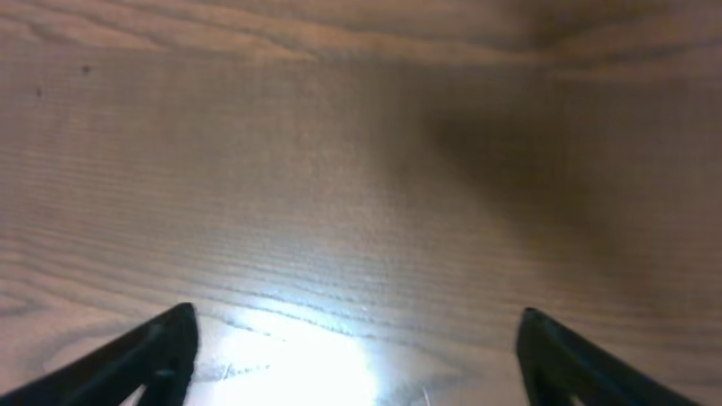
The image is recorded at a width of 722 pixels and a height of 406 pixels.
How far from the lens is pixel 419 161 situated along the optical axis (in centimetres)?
22.2

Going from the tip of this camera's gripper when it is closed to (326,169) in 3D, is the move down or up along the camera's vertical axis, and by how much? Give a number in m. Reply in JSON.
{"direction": "up", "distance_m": 0.055}

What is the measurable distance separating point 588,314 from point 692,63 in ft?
0.506

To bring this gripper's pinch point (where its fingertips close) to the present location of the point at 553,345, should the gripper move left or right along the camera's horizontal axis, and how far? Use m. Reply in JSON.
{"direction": "right", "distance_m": 0.043}

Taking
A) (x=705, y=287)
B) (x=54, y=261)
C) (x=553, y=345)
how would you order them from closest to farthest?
(x=553, y=345), (x=705, y=287), (x=54, y=261)

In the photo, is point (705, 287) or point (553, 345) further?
point (705, 287)

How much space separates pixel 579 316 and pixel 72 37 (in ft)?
1.229

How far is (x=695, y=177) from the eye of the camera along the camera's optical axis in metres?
0.204

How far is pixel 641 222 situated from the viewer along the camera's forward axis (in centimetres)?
20.6

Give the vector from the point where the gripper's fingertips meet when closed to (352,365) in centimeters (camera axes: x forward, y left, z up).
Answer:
(12.5, 0.3, -6.4)

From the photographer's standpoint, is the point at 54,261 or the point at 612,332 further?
the point at 54,261

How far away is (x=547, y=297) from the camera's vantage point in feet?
0.687

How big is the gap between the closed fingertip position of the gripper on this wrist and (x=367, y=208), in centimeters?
13.3

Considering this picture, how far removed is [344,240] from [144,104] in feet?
0.535

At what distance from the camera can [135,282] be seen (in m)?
0.238

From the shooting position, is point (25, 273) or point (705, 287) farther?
point (25, 273)

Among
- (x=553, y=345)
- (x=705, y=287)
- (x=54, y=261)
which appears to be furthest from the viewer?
(x=54, y=261)

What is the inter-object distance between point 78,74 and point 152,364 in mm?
260

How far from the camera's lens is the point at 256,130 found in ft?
0.770

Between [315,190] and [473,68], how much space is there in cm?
12.2

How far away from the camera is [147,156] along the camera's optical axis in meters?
0.242

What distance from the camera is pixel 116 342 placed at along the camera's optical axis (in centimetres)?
7.2

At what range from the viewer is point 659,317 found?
20.2cm

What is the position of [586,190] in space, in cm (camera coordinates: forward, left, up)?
(21.0, -13.2, 0.7)

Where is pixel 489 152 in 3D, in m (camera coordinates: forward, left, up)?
(0.218, -0.078, 0.029)

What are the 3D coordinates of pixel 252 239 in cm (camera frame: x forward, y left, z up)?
(23.1, 6.7, -2.4)

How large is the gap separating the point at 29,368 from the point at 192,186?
16.6 cm
